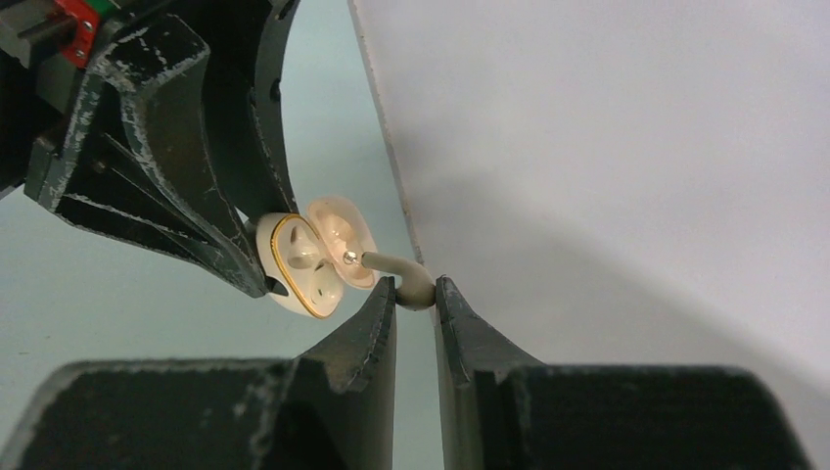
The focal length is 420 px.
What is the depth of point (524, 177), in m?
0.587
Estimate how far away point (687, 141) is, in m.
0.460
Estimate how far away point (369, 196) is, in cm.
64.7
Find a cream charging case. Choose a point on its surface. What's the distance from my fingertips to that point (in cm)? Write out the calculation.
Where the fingertips would meet: pixel (417, 285), depth: about 14.9 cm
Cream charging case: pixel (303, 244), depth: about 17.3 cm
Forward = object depth - fingertip depth = 17.3 - 14.9 = 2.4 cm
Right of the fingertips: about -4.7 cm
Down from the fingertips: about -1.4 cm
Straight-line distance = sqrt(forward^2 + right^2 + down^2) = sqrt(2.4^2 + (-4.7)^2 + (-1.4)^2) = 5.5 cm
